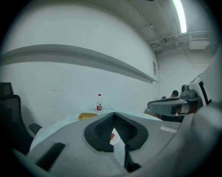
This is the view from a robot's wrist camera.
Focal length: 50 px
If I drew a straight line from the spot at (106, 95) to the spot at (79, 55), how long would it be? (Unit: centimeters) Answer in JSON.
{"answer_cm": 73.6}

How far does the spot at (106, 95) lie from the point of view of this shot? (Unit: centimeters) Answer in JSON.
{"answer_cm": 83.8}

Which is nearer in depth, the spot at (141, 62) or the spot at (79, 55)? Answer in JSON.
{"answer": "spot at (79, 55)"}

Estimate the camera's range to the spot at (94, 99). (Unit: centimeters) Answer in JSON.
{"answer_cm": 73.5}

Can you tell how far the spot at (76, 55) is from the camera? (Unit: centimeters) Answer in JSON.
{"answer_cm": 58.7}

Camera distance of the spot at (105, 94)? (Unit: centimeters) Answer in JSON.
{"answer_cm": 82.8}

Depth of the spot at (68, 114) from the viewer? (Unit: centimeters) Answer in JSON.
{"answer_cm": 53.0}

